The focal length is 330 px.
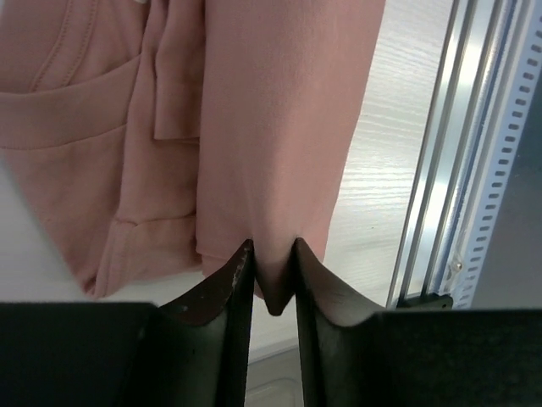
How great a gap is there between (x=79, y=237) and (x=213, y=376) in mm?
124

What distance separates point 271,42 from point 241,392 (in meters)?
0.131

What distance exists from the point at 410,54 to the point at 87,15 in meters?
0.195

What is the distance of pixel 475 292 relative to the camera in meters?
0.355

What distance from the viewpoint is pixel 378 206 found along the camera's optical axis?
254 millimetres

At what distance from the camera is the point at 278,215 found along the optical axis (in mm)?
131

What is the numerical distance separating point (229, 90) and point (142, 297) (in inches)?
4.77

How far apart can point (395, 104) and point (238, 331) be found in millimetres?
194

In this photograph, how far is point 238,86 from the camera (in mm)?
139

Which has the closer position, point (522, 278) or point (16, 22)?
point (16, 22)

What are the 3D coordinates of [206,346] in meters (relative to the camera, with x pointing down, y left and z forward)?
(0.026, 0.013, 0.061)

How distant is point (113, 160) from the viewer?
0.159m

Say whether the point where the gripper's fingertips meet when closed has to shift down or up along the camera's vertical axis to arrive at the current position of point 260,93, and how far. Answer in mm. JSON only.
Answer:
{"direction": "up", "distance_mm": 63}

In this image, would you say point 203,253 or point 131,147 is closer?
point 131,147

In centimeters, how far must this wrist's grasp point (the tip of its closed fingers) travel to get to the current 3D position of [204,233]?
4.5

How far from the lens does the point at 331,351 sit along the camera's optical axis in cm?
6.4

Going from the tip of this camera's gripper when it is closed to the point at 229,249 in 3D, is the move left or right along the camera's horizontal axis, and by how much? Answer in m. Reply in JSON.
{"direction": "left", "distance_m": 0.022}

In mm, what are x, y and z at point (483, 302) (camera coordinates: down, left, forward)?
(110, -234, 370)

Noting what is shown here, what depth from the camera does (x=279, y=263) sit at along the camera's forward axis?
0.429ft

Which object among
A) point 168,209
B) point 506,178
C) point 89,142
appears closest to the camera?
point 89,142

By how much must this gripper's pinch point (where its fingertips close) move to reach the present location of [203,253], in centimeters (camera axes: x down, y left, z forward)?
(0.8, 3.8, 3.4)

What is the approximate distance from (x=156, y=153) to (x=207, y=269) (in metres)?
0.068

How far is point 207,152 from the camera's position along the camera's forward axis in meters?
0.162

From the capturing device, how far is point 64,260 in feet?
0.520

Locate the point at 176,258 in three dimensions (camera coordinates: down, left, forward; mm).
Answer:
(29, 55, 183)

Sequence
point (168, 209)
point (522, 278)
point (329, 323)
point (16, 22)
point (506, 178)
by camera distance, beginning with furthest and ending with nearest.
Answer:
1. point (522, 278)
2. point (506, 178)
3. point (168, 209)
4. point (16, 22)
5. point (329, 323)

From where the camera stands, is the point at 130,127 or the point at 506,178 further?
the point at 506,178
